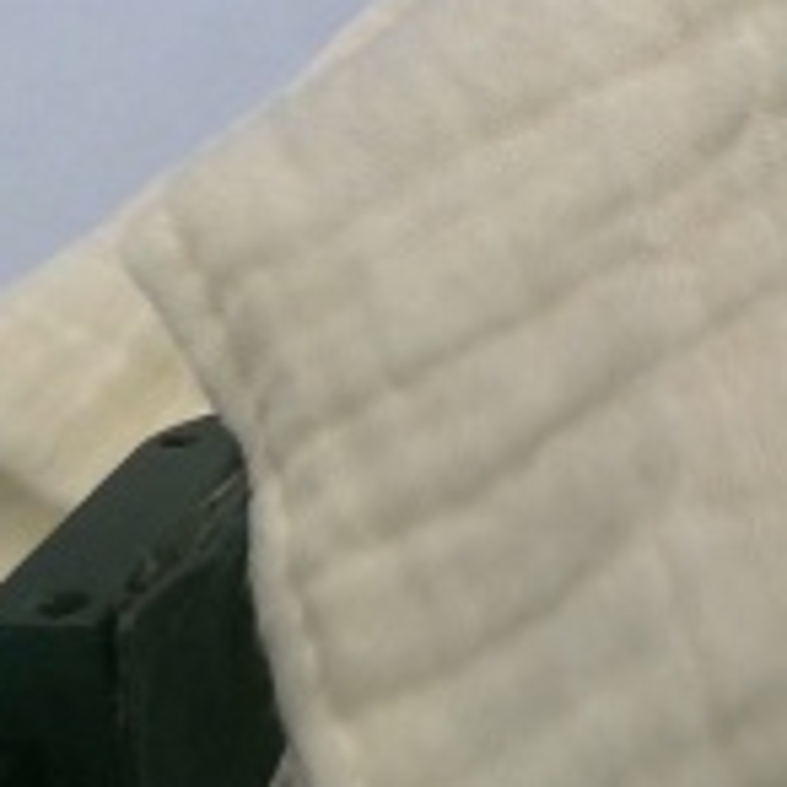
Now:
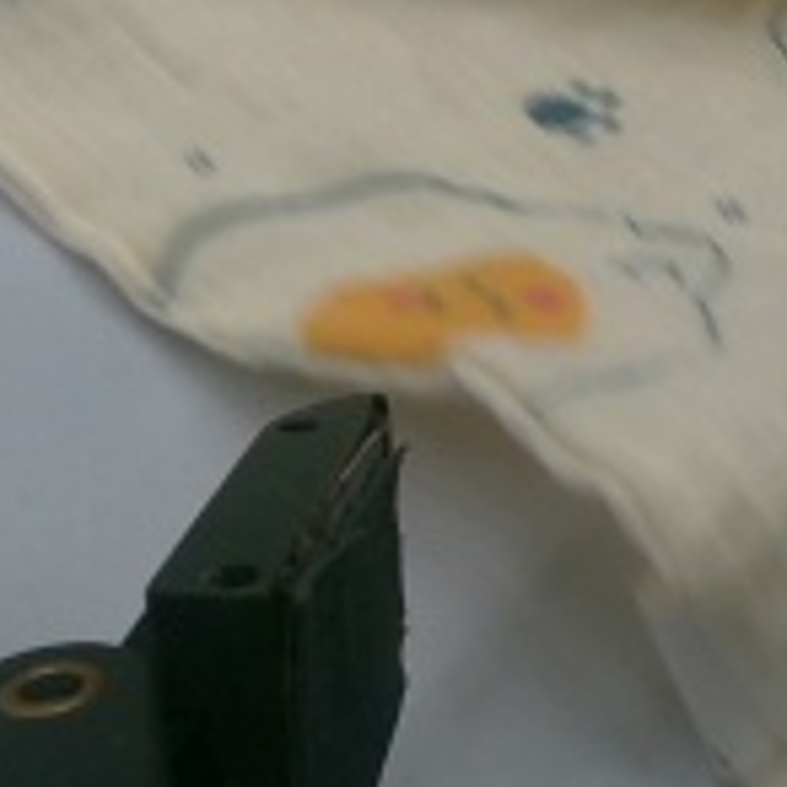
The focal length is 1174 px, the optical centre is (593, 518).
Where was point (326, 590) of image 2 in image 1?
on the gripper
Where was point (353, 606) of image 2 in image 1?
on the gripper
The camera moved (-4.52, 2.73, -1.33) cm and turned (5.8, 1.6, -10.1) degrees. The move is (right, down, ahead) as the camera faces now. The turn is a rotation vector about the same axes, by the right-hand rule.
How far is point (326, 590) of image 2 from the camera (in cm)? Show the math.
Match in image 1: it moves with the camera, so can't triangulate
Estimated depth ~ 8.0 cm
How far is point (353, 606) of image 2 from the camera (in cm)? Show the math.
Match in image 1: it moves with the camera, so can't triangulate
Estimated depth ~ 8.7 cm
